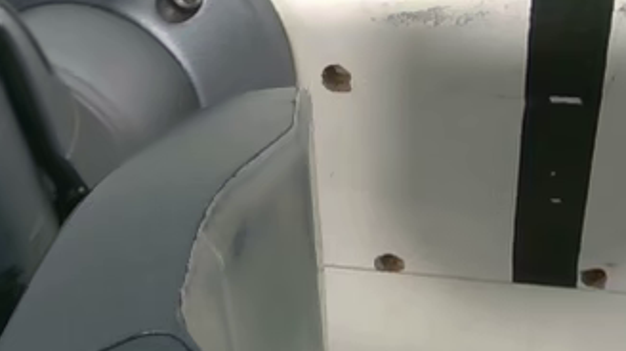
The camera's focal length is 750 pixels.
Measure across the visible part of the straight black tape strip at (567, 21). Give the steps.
Physical size ≈ 2.0 cm
Endpoints: (530, 16), (610, 27)
Size in pixels = √((610 − 530)² + (27 − 16)²) = 81 px
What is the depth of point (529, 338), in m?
0.255
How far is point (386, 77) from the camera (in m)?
0.210
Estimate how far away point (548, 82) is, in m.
0.199
